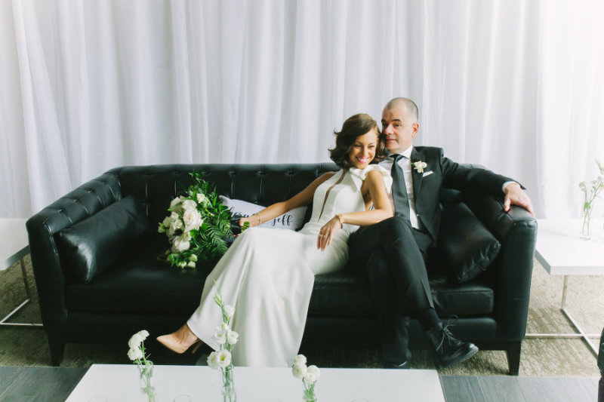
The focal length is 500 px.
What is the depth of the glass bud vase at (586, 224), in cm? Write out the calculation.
Edge pixels: (586, 209), (585, 239)
Physical size ≈ 15.2 cm
Apparent size = √((586 - 585)² + (239 - 209)²) = 30 px
Depth = focal length · physical size / apparent size = 500 · 15.2 / 30 = 253.3 cm
